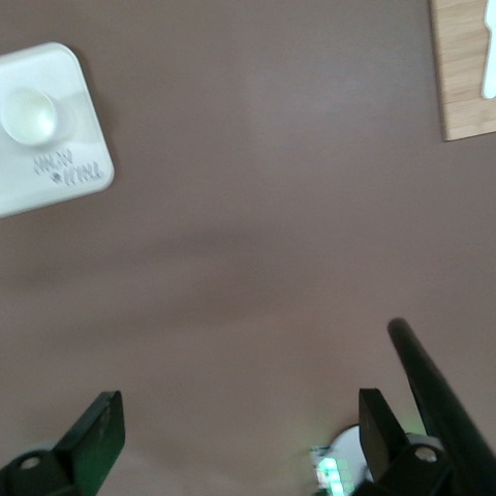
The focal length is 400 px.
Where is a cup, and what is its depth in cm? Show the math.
Position in the image: (29, 114)
Endpoints: (8, 95), (52, 138)
Span in pixels = sqrt((52 - 8)**2 + (138 - 95)**2) = 62 px
Physical span ~ 9.3 cm
Depth = focal length * physical span / span in pixels = 400 * 9.3 / 62 = 60.0 cm
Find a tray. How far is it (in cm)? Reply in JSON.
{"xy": [48, 176], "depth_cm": 63.8}
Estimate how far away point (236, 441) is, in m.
0.76
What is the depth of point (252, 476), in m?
0.77
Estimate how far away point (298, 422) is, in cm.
74.5
